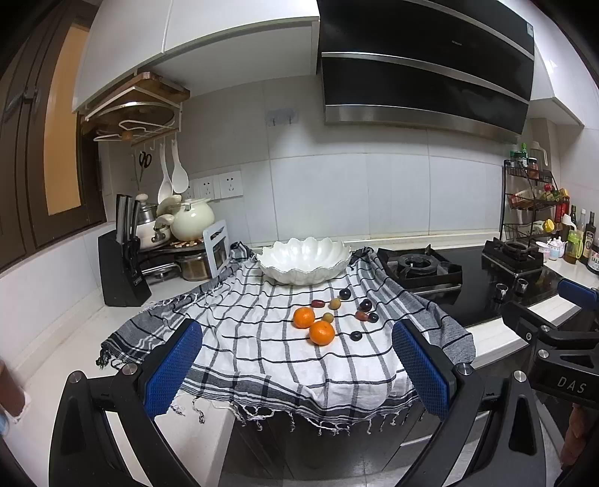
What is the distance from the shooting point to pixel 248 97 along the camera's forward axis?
657 millimetres

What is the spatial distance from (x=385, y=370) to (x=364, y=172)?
0.638 m

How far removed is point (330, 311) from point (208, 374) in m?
0.289

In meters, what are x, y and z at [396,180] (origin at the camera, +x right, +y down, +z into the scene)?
(0.356, -0.263, 0.739)

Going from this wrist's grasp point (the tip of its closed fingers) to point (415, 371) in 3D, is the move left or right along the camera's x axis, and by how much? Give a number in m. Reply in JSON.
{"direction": "right", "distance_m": 0.054}

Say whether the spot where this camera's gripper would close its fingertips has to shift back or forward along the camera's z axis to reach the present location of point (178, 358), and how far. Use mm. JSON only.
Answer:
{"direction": "back", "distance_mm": 42}

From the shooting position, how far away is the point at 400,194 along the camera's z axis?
2.481 feet

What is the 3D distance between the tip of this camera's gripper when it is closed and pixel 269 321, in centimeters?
36.9

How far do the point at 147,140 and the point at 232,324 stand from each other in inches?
27.54

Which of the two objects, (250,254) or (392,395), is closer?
(392,395)

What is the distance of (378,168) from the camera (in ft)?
2.390

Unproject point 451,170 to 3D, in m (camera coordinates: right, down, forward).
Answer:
(0.602, -0.327, 0.702)

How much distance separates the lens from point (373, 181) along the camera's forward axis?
0.746 m

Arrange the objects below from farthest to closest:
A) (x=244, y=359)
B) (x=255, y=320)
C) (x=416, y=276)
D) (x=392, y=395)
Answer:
(x=416, y=276) → (x=255, y=320) → (x=244, y=359) → (x=392, y=395)

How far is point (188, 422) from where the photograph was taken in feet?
0.779

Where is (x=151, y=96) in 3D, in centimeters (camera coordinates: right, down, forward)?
(-39.5, -42.8, 41.8)

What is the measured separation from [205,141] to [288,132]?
30.6cm

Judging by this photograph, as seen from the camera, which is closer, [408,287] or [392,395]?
[392,395]

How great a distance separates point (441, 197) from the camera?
2.442 ft

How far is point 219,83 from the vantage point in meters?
0.580

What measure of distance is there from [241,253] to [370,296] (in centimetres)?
47.3

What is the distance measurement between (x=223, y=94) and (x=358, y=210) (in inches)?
25.69

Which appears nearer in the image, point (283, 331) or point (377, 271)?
point (283, 331)

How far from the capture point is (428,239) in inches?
31.06

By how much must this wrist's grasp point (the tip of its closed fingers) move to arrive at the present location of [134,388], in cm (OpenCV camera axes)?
(-6.0, 1.5, -7.2)

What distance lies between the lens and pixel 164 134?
615 mm

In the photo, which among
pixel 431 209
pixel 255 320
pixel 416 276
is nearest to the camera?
pixel 255 320
